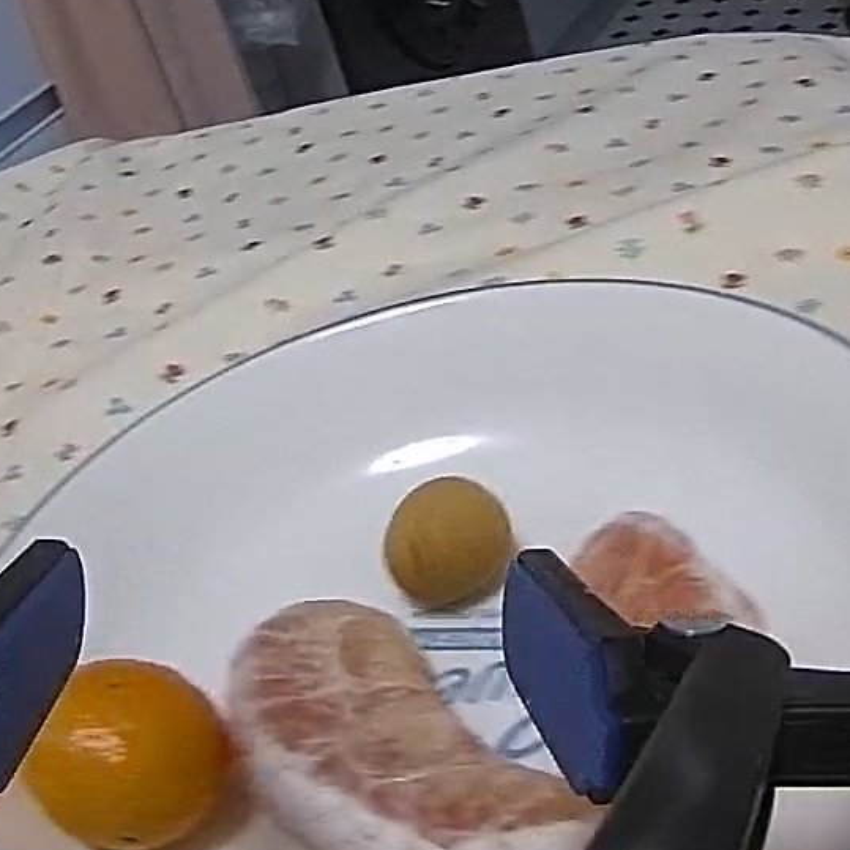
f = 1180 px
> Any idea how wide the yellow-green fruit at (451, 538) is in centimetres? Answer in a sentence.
I'd put it at 2.7 centimeters.
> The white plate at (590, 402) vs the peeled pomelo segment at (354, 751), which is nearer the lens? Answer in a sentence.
The peeled pomelo segment is closest.
